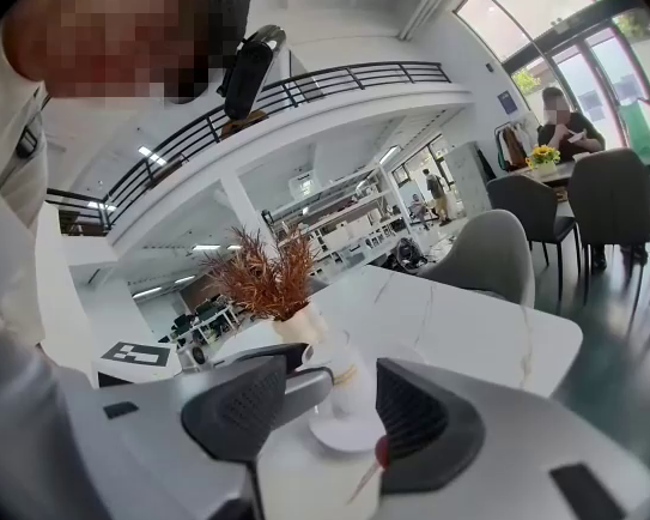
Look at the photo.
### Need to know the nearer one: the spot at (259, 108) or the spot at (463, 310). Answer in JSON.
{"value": "spot at (463, 310)"}

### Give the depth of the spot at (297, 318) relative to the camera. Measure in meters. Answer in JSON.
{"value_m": 0.32}

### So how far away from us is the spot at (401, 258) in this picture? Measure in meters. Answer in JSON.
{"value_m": 2.53}

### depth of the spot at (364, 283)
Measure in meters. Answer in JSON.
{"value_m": 0.55}

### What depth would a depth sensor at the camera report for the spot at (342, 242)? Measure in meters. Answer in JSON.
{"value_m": 2.60}

